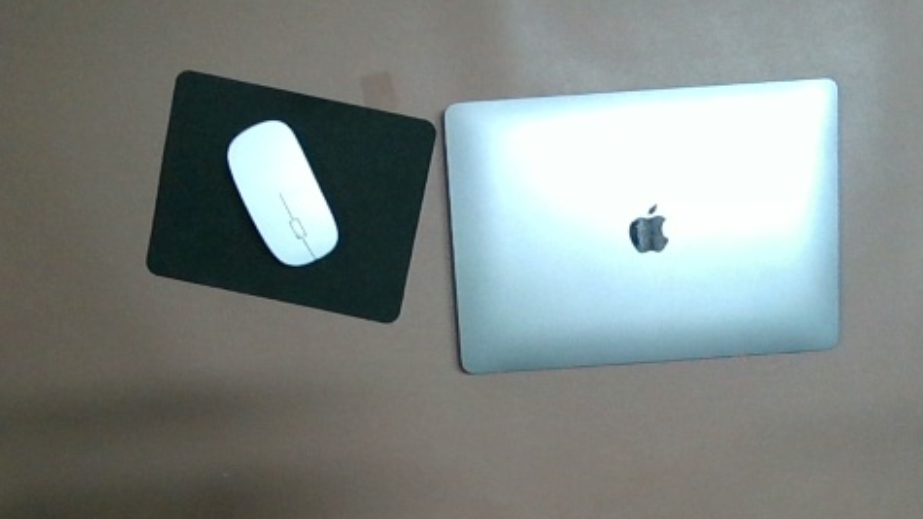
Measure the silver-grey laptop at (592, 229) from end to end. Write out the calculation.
Actual span ≈ 29.9 cm
Opposite edges: (453, 239), (837, 214)
Span in the image = sqrt((837 - 453)^2 + (239 - 214)^2) = 385 px
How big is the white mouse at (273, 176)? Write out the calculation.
Actual span ≈ 11.0 cm
Opposite edges: (251, 129), (312, 261)
Span in the image = sqrt((312 - 251)^2 + (261 - 129)^2) = 145 px
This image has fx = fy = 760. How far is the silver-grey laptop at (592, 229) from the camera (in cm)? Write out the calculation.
Distance = focal length * actual span / span in the image = 760 * 29.9 / 385 = 59.0 cm
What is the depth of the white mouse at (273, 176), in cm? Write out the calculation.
Distance = focal length * actual span / span in the image = 760 * 11.0 / 145 = 57.7 cm
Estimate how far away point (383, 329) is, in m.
0.603
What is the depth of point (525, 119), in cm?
57.6
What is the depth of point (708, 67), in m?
0.575
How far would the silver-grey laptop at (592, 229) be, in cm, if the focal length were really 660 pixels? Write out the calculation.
Distance = focal length * actual span / span in the image = 660 * 29.9 / 385 = 51.3 cm
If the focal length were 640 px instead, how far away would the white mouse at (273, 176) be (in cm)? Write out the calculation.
Distance = focal length * actual span / span in the image = 640 * 11.0 / 145 = 48.6 cm
